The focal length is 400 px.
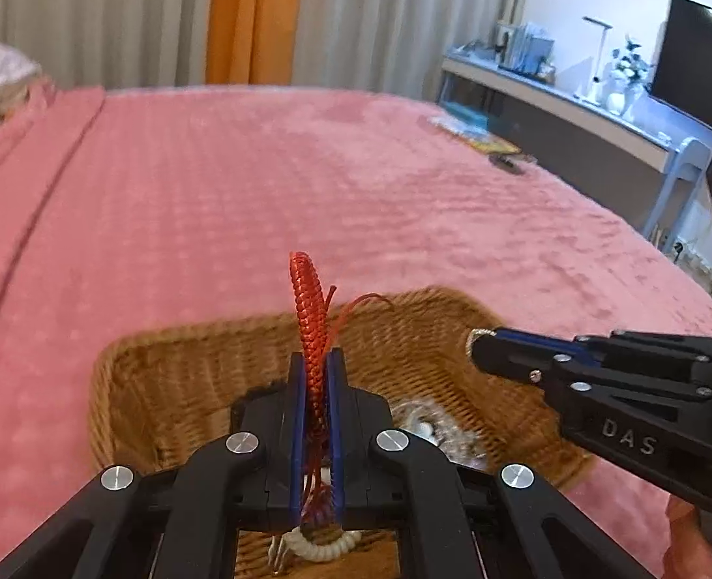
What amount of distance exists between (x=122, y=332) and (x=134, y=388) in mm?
94

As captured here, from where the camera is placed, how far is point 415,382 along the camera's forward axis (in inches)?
12.24

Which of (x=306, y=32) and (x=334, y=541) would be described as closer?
(x=334, y=541)

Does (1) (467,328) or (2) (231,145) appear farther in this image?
(2) (231,145)

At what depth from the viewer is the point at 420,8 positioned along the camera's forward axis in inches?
67.36

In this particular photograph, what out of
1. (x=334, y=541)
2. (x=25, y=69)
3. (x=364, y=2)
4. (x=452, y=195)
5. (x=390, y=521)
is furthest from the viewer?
(x=364, y=2)

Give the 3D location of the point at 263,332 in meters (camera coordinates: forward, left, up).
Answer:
(0.261, 0.061, -0.029)

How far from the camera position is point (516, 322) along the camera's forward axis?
40.1 cm

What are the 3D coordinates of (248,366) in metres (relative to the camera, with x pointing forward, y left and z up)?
(0.262, 0.072, -0.052)

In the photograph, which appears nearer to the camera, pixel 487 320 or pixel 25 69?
pixel 487 320

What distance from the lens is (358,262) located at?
0.436m

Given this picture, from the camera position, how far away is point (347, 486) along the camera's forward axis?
0.239ft

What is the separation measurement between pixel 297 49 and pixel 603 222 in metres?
1.602

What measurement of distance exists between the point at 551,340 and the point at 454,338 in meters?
0.156

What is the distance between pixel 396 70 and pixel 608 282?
180.8 cm

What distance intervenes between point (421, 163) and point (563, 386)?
68.9 cm

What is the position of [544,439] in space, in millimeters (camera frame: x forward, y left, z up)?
(245, -132, -105)

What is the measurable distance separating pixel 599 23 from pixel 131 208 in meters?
2.096

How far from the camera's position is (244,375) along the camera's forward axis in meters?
0.262

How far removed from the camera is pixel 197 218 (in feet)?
1.496

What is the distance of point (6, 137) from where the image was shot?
1.740ft

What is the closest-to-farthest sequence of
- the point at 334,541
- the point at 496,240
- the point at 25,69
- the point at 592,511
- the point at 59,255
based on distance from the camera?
the point at 334,541, the point at 592,511, the point at 59,255, the point at 496,240, the point at 25,69

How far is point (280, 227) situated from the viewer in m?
0.467
